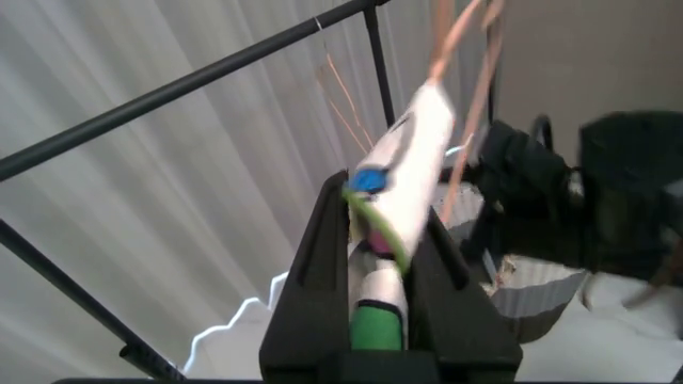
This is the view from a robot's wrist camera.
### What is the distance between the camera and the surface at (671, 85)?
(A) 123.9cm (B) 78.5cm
(A) 123.9cm

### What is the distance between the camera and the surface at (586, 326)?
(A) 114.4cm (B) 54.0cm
(A) 114.4cm

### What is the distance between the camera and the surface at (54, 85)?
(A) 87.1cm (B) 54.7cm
(A) 87.1cm

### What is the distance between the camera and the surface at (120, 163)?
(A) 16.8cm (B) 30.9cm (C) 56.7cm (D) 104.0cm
(D) 104.0cm

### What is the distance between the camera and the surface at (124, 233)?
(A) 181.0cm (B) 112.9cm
(B) 112.9cm

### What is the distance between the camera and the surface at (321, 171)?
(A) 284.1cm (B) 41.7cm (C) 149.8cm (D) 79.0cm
(C) 149.8cm

